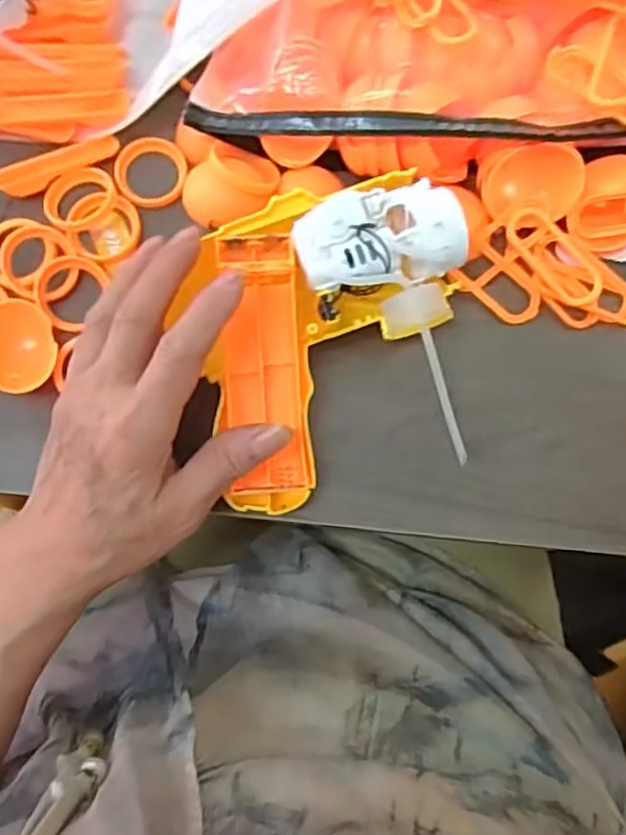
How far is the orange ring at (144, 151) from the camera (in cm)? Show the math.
Edges: (113, 173), (187, 173)
Physical span: about 3.7 cm
Span in the image = 187 - 113 = 74 px
Focal length: about 650 px
Depth = focal length * physical span / span in the image = 650 * 3.7 / 74 = 32.5 cm
